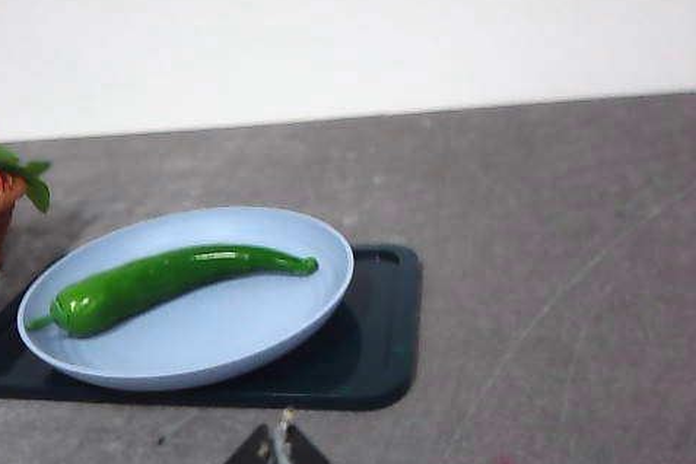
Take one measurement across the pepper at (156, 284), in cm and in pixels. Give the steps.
Physical size ≈ 15.6 cm
Edges: (31, 319), (280, 251)
Size in pixels = √((280 − 31)² + (319 − 251)²) = 258 px
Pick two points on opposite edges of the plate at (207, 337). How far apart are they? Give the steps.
Physical size ≈ 19.0 cm
Edges: (20, 333), (352, 266)
Size in pixels = √((352 − 20)² + (333 − 266)²) = 339 px
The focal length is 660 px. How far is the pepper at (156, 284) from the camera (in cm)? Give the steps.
Distance = focal length × physical size / size in pixels = 660 × 15.6 / 258 = 39.9 cm
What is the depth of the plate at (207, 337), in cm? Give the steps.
Distance = focal length × physical size / size in pixels = 660 × 19.0 / 339 = 37.0 cm
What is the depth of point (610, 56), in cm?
65.8
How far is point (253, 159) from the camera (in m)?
0.658
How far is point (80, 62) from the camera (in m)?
0.759
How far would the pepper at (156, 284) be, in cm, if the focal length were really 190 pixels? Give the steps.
Distance = focal length × physical size / size in pixels = 190 × 15.6 / 258 = 11.5 cm
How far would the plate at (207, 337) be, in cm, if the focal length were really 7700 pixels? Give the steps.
Distance = focal length × physical size / size in pixels = 7700 × 19.0 / 339 = 431.6 cm
